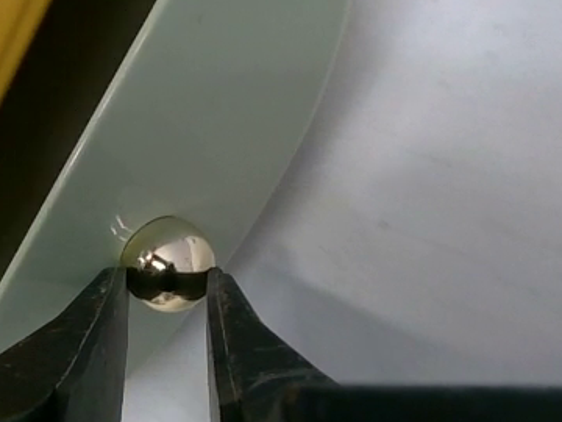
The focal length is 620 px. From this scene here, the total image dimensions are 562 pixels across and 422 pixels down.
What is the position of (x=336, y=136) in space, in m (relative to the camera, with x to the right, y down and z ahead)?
(0.016, -0.023, 0.192)

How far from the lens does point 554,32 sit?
165 mm

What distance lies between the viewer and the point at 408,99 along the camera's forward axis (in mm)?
182

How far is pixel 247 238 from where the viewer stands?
0.204 meters

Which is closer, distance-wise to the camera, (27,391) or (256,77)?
(27,391)

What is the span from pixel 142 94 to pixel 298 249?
8.7cm

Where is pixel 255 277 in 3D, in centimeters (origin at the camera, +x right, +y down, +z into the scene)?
(-0.9, 2.2, 20.1)

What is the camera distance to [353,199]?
0.615 feet

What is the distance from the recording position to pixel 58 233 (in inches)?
4.96

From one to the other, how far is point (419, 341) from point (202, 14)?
105mm

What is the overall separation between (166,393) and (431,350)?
9.5cm

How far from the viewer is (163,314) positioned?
0.162 m

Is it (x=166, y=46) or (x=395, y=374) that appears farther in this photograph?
(x=395, y=374)

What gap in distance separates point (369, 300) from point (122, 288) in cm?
7.8

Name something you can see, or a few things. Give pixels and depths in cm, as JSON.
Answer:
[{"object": "small gold knob", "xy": [169, 258], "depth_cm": 14.1}, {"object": "pale green panel", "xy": [234, 71], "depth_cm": 13.7}]

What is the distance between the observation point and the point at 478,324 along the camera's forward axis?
0.166 metres

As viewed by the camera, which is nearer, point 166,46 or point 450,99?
point 166,46

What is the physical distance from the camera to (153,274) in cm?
14.1
